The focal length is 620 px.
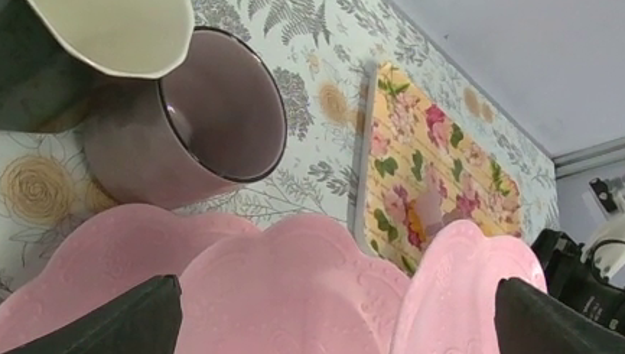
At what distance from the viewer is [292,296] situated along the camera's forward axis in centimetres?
29.4

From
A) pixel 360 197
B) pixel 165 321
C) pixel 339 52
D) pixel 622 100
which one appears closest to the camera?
pixel 165 321

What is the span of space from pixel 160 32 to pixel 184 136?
119mm

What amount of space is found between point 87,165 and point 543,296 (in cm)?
30.4

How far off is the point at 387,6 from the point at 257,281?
48.3cm

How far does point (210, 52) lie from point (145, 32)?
0.212ft

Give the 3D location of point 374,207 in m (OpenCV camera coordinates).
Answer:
(0.057, 0.028, 0.559)

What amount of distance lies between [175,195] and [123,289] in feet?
0.195

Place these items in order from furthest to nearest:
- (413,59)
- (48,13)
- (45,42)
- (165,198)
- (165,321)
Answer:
1. (413,59)
2. (165,198)
3. (48,13)
4. (45,42)
5. (165,321)

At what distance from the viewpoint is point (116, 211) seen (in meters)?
0.340

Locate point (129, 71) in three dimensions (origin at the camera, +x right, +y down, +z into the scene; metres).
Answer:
(-0.077, -0.044, 0.269)

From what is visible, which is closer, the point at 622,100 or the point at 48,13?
the point at 48,13

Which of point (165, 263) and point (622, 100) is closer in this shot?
point (165, 263)

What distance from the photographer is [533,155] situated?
899 mm

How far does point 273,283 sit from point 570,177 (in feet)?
2.674

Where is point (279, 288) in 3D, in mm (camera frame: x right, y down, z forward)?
(-15, 52, 288)

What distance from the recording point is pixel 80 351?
0.314 feet

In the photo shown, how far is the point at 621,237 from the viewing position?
0.457m

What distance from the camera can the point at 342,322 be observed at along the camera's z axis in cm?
31.5

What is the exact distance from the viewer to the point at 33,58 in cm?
26.2

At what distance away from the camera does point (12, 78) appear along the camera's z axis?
278 mm

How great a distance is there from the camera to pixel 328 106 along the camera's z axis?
21.93 inches

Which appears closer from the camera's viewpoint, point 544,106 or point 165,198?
point 165,198
